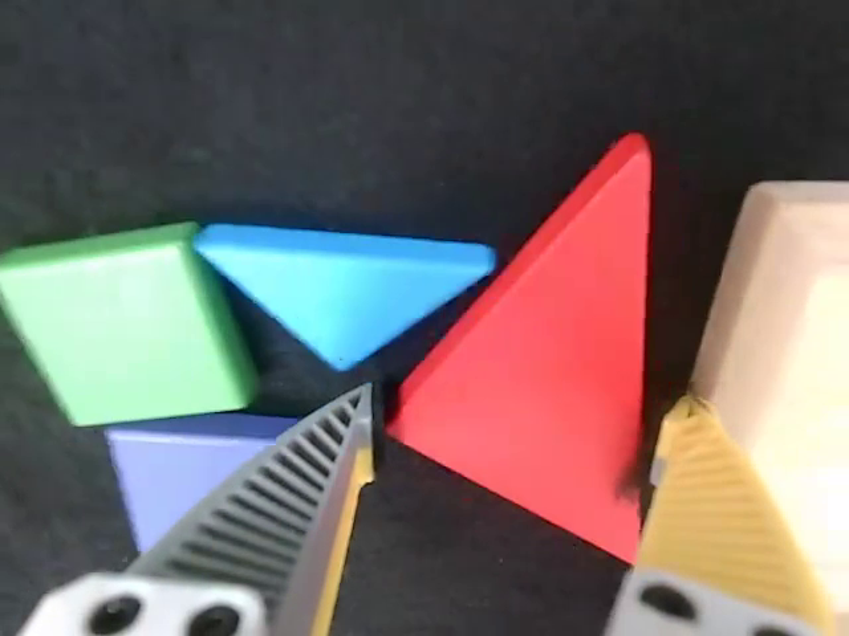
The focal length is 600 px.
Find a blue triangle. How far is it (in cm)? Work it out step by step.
Pixel: (345, 285)
Edges: (336, 370), (346, 234)
Span in the image = sqrt((346 - 336)^2 + (370 - 234)^2) = 136 px
Physical span ≈ 2.7 cm
Distance = focal length * physical span / span in the image = 600 * 2.7 / 136 = 11.9 cm
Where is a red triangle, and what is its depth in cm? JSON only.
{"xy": [557, 358], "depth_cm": 11.7}
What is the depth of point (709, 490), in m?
0.10
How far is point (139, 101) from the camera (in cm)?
9.9
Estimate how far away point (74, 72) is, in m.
0.10
